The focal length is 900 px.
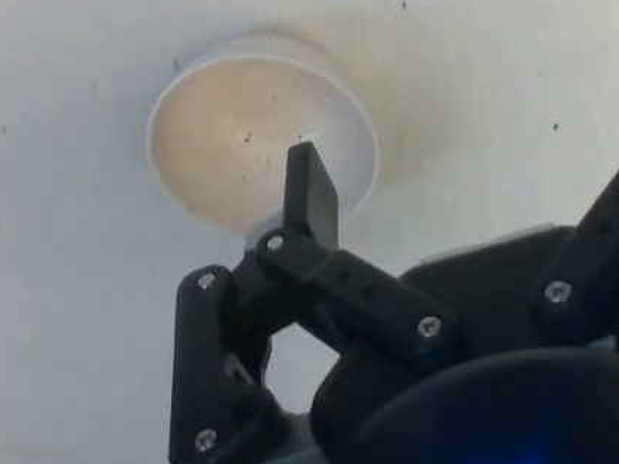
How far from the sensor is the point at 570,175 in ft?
1.712

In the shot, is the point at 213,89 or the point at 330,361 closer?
the point at 213,89

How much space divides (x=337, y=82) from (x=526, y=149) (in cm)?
14.3

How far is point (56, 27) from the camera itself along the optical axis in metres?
0.483

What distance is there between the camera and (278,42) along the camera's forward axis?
17.46 inches

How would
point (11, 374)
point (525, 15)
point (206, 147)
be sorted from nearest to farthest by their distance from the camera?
point (525, 15) < point (206, 147) < point (11, 374)

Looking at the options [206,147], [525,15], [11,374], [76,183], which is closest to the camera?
[525,15]

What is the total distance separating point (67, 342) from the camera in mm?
657

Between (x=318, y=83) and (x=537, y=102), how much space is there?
0.397ft

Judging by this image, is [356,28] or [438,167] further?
[438,167]

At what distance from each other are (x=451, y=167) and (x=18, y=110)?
0.250 metres

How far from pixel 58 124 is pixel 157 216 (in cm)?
8.3

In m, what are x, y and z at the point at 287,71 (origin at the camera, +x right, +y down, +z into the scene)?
(-0.012, -0.086, 0.484)

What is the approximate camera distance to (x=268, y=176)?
1.702ft

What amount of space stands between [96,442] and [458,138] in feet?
1.351

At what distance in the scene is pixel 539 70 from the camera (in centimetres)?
47.7

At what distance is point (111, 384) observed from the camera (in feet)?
2.256

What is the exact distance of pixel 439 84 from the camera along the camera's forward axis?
488 millimetres

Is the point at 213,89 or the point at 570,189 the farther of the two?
the point at 570,189

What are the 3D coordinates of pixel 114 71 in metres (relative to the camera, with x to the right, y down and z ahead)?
(-0.106, -0.088, 0.499)

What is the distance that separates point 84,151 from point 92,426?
278mm

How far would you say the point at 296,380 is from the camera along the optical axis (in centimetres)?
66.7

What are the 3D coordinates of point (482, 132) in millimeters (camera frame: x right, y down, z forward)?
(98, -57, 506)
